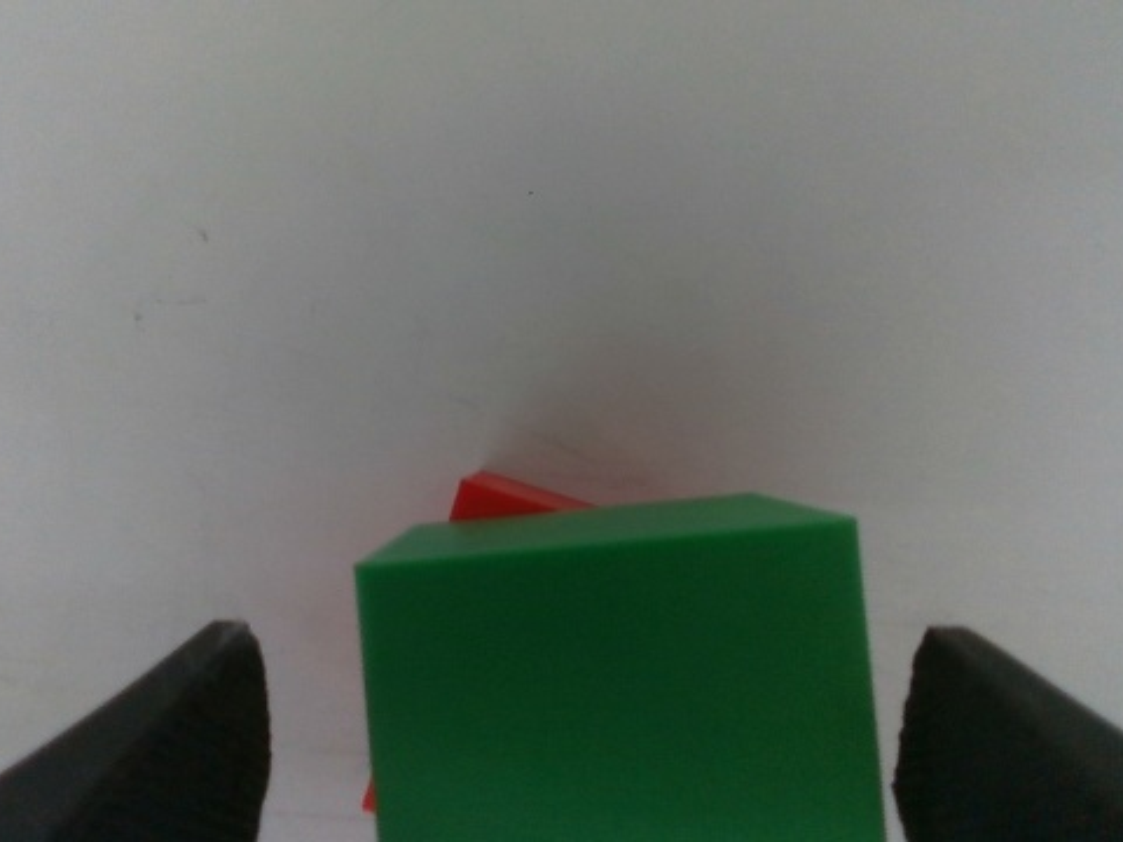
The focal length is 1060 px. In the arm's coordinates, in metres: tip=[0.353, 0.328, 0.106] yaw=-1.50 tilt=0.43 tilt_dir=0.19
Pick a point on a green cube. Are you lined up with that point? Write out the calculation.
Green cube: at (621, 679)
Going straight down, the gripper lands at: (583, 702)
Gap right in the image ≈ 0.004 m
Gap up in the image ≈ 0.004 m
Image right, in the arm's axes = (cos(yaw), sin(yaw)) = (cos(-1.50), sin(-1.50)) = (0.071, -0.997)
Image up, in the arm's axes = (-sin(yaw), cos(yaw)) = (0.997, 0.071)
Move = gap right * image right + gap up * image up = 0.004 * (0.071, -0.997) + 0.004 * (0.997, 0.071) = (0.004, -0.004) m
New position = tip + move = (0.353, 0.328) + (0.004, -0.004) = (0.357, 0.324) m
Length of the move = sqrt(0.004^2 + (-0.004)^2) = 0.006 m
Lined up (within 0.02 m)? 0.006 < 0.02, so yes
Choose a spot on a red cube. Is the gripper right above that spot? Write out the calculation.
Red cube: at (522, 497)
Going straight down, the gripper lands at: (583, 702)
Gap right in the image ≈ -0.011 m
Gap up in the image ≈ 0.023 m
Image right, in the arm's axes = (cos(yaw), sin(yaw)) = (cos(-1.50), sin(-1.50)) = (0.071, -0.997)
Image up, in the arm's axes = (-sin(yaw), cos(yaw)) = (0.997, 0.071)
Move = gap right * image right + gap up * image up = -0.011 * (0.071, -0.997) + 0.023 * (0.997, 0.071) = (0.022, 0.013) m
New position = tip + move = (0.353, 0.328) + (0.022, 0.013) = (0.375, 0.341) m
Length of the move = sqrt(0.022^2 + 0.013^2) = 0.026 m
Lined up (within 0.02 m)? 0.026 >= 0.02, so no
